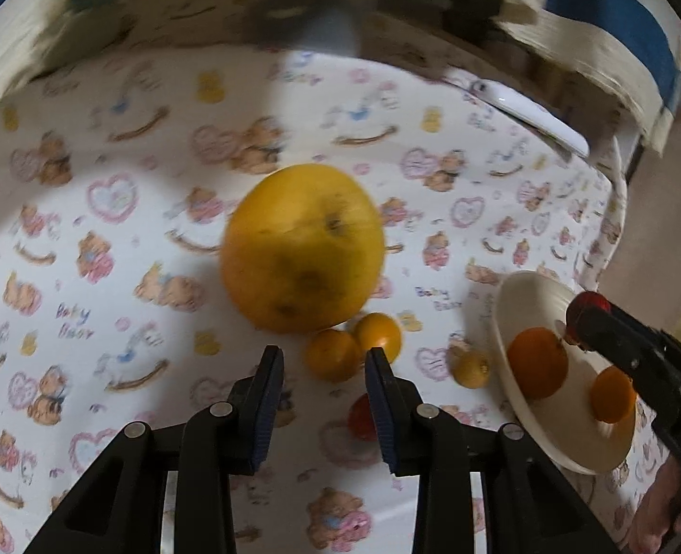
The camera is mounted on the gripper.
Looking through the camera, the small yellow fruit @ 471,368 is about 0.16 meters away.
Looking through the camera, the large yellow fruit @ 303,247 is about 0.12 meters away.
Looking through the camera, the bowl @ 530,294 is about 0.23 meters away.
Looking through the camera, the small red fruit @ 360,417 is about 0.13 meters away.
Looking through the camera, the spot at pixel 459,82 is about 0.22 meters away.
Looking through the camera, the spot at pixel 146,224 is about 0.15 meters away.
